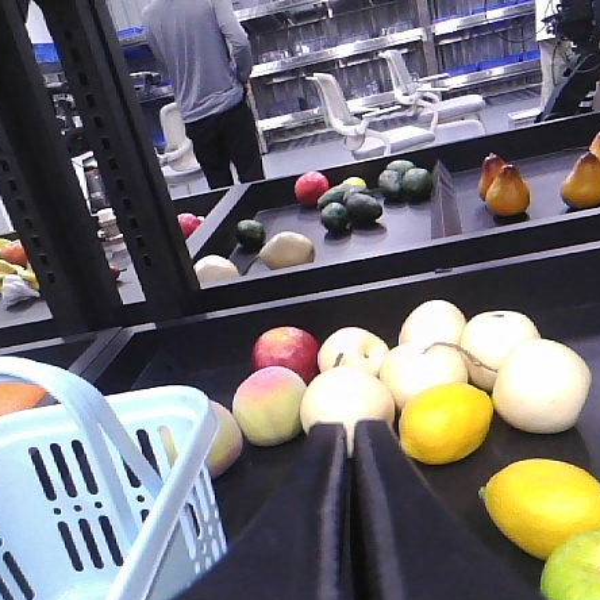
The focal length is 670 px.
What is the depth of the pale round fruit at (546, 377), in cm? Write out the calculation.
Actual span ≈ 8.0 cm
Edges: (521, 428), (563, 345)
Span in pixels = √((563 − 521)² + (428 − 345)²) = 93 px
Distance = focal length × actual span ÷ span in pixels = 670 × 8.0 ÷ 93 = 57.6 cm
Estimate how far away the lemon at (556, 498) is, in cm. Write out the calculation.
Actual span ≈ 7.4 cm
Edges: (496, 524), (599, 481)
Span in pixels = √((599 − 496)² + (524 − 481)²) = 112 px
Distance = focal length × actual span ÷ span in pixels = 670 × 7.4 ÷ 112 = 44.3 cm
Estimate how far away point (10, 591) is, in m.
0.483
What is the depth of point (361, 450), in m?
0.105
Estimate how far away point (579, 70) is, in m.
2.318
